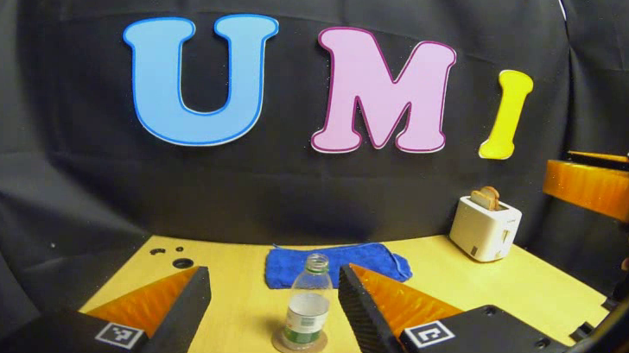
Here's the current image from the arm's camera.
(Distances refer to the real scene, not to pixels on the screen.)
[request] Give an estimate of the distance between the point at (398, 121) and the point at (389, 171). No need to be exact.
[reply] 14 centimetres.
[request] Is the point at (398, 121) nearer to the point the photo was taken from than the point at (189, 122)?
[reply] No.
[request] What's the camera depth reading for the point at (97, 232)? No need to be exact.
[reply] 59 centimetres.
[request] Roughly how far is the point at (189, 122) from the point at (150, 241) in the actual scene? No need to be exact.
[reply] 43 centimetres.
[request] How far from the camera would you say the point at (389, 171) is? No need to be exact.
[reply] 67 centimetres.
